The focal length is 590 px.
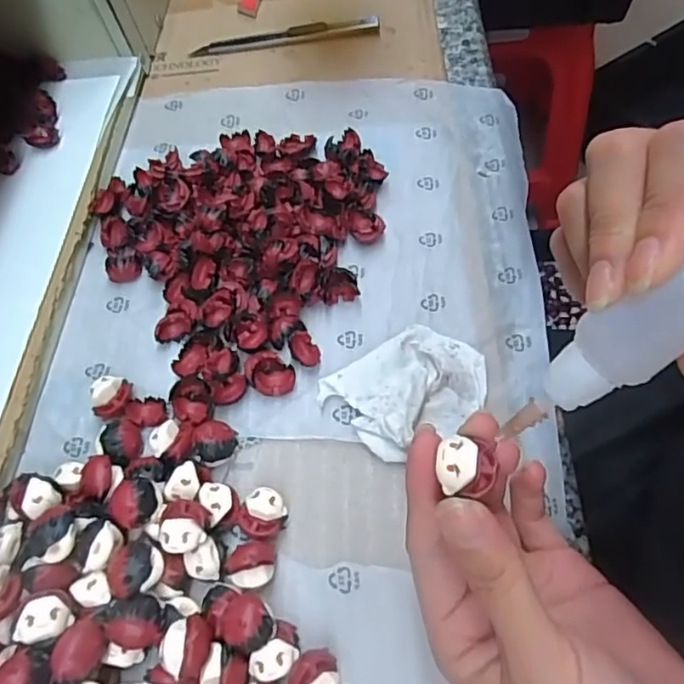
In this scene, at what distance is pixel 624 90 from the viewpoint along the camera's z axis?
3.917 ft

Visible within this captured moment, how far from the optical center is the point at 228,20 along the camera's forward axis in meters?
0.421

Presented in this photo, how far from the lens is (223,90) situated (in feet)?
1.245

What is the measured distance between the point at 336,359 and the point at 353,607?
108 mm

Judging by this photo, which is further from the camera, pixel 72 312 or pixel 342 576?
pixel 72 312

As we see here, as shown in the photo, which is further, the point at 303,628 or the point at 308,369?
the point at 308,369

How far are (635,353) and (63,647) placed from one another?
211 millimetres

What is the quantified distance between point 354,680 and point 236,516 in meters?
0.075

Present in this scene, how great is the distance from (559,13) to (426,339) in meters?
0.644

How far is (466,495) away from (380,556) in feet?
0.265

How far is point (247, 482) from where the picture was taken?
10.66 inches

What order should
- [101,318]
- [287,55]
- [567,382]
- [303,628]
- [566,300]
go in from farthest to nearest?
[566,300], [287,55], [101,318], [303,628], [567,382]

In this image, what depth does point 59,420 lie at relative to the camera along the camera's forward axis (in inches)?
11.38

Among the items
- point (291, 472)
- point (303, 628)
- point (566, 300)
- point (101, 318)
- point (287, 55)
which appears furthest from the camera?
point (566, 300)

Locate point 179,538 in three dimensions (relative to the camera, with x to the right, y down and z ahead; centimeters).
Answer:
(-6.2, 7.4, 23.3)

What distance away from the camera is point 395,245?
1.046 ft

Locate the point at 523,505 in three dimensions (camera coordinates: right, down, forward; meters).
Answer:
(0.069, 0.061, 0.232)

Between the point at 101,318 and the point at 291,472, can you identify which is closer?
the point at 291,472

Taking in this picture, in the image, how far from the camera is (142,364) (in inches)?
11.75

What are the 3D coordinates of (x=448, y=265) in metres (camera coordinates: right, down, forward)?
(0.057, -0.042, 0.311)

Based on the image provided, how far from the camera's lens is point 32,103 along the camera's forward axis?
35.9cm

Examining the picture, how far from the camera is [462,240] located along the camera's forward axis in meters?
0.320
